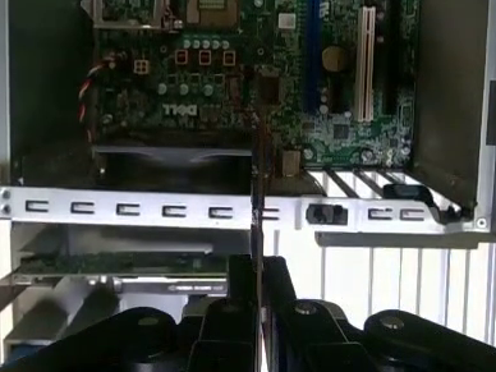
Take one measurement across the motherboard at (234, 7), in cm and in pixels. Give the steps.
Actual size ≈ 25.0 cm
Opposite edges: (84, 4), (418, 12)
Size in pixels = √((418 − 84)² + (12 − 4)²) = 334 px
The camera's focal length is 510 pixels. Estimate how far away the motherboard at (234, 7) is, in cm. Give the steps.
Distance from the camera = focal length × actual size ÷ size in pixels = 510 × 25.0 ÷ 334 = 38.2 cm
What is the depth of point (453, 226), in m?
0.24
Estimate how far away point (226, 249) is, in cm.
39.7
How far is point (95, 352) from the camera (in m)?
0.10
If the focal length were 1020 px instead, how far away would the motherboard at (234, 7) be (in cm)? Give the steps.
Distance from the camera = focal length × actual size ÷ size in pixels = 1020 × 25.0 ÷ 334 = 76.3 cm
